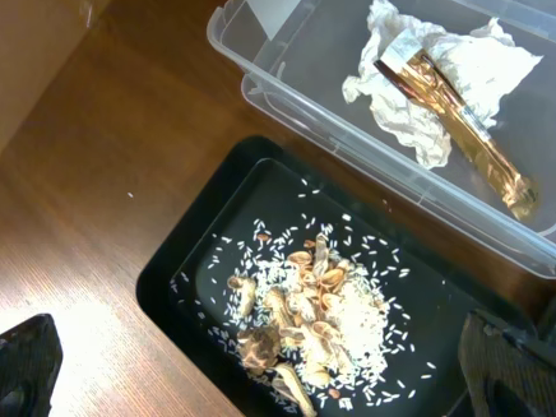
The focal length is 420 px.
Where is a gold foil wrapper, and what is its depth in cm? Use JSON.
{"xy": [420, 79], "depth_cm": 32.3}
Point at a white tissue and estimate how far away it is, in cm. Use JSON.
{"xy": [485, 65], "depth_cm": 32.1}
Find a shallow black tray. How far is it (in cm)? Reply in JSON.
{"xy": [255, 185], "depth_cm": 39.8}
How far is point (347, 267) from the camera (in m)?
0.35
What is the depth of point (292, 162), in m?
0.38
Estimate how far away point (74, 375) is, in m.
0.42
